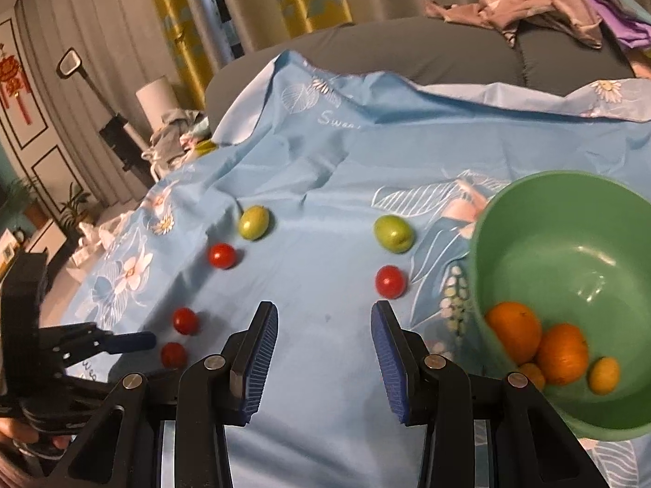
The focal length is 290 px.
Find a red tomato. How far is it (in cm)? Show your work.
Position in the image: (390, 282)
Edges: (390, 265), (390, 299)
Size in the image = 299 − 265 = 34 px
True size ≈ 2.8 cm
Distance = focal length × true size ÷ size in the image = 290 × 2.8 ÷ 34 = 23.9 cm
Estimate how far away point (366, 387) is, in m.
0.182
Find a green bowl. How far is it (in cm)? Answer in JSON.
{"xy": [552, 257], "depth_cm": 19.6}
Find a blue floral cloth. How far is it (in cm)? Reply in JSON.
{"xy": [328, 150], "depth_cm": 43.6}
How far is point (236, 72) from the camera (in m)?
0.633
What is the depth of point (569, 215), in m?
0.183
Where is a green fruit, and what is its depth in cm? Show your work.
Position in the image: (392, 232)
Edges: (378, 218), (409, 248)
Size in the image = √((409 − 378)² + (248 − 218)²) = 43 px
True size ≈ 4.2 cm
Distance = focal length × true size ÷ size in the image = 290 × 4.2 ÷ 43 = 28.3 cm
